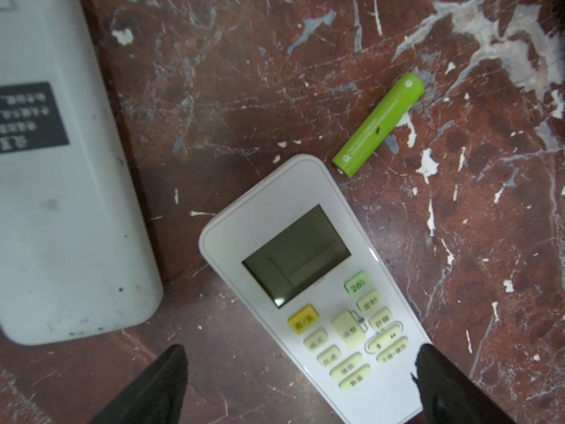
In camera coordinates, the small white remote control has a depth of 4.3 inches.
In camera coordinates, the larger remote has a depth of 3.2 inches.
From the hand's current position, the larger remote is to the left.
